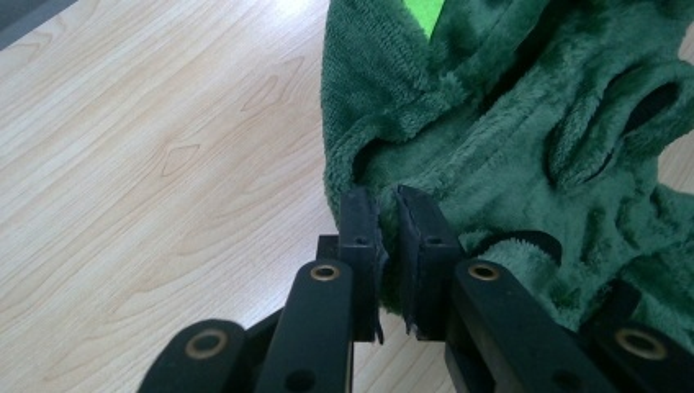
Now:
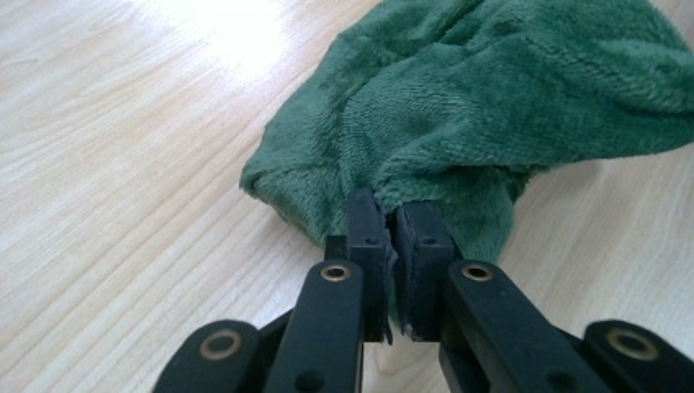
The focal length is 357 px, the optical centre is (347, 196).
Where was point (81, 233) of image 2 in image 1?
hidden
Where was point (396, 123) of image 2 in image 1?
hidden
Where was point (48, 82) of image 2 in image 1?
[215, 173]
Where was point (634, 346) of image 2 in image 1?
on the gripper
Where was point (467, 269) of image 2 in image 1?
on the gripper
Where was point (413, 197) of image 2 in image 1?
moved
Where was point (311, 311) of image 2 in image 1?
on the gripper
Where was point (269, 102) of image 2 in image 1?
hidden
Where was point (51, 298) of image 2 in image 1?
out of view
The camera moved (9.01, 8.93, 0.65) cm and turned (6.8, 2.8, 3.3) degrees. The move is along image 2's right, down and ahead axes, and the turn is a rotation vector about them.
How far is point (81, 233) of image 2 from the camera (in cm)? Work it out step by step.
Same point in image 1: hidden, so can't triangulate
Estimated depth ≈ 17.3 cm
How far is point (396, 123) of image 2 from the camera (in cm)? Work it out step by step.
Same point in image 1: hidden, so can't triangulate
Estimated depth ≈ 10.1 cm
